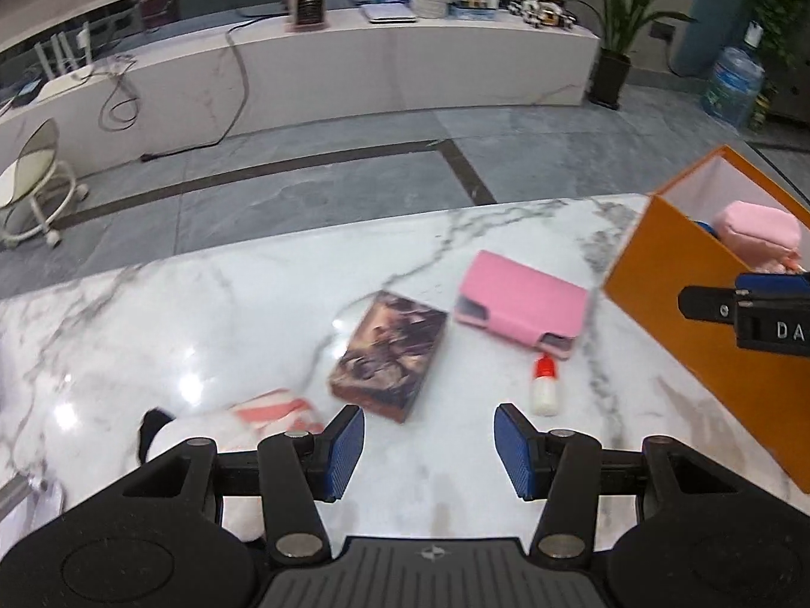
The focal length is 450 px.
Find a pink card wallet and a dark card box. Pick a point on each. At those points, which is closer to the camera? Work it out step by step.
Pink card wallet: at (511, 299), depth: about 34.9 cm
Dark card box: at (381, 372), depth: about 29.9 cm
Depths: 29.9 < 34.9
Answer: dark card box
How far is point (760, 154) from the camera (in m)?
1.630
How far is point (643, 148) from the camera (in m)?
1.407
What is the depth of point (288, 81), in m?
1.137
